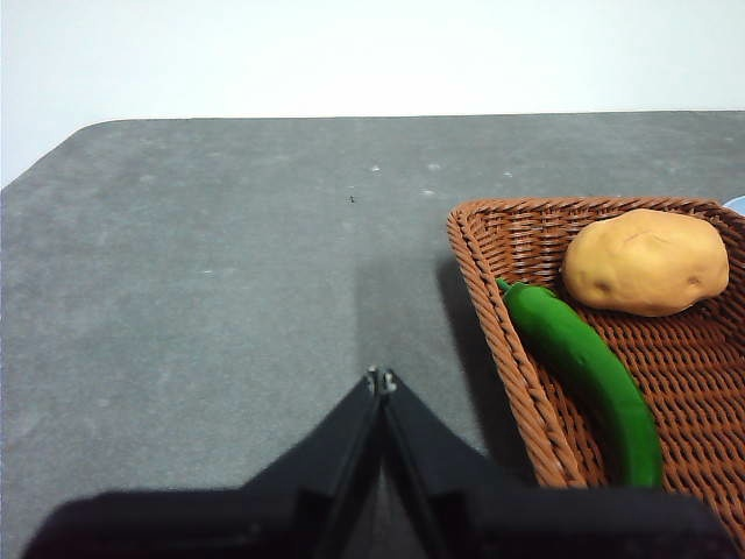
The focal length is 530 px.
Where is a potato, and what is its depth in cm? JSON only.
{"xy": [647, 262], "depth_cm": 29.8}
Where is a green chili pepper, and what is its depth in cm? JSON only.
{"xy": [557, 337], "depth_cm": 27.3}
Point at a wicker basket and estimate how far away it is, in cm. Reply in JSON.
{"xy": [683, 358], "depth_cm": 29.9}
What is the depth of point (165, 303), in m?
0.358
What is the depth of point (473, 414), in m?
0.280
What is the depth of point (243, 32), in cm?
67.3
